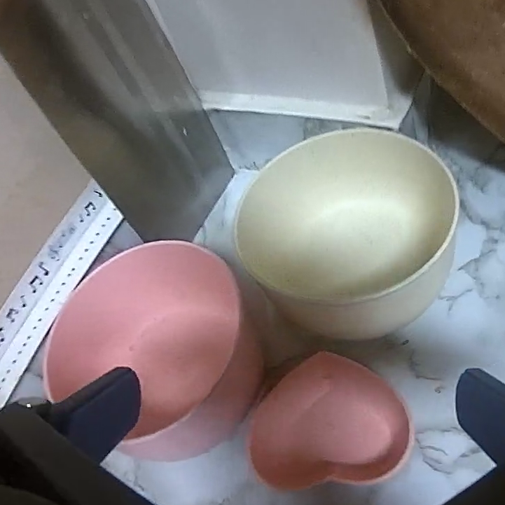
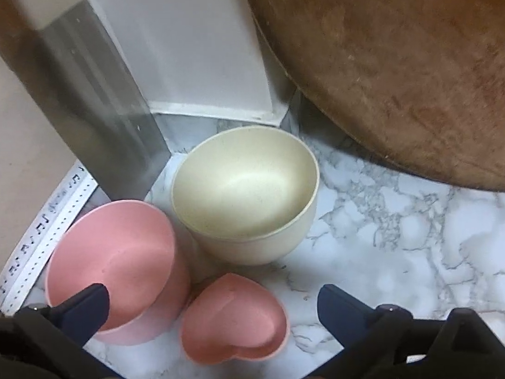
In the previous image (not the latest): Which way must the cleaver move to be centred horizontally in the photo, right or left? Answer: right
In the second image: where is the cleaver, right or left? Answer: left
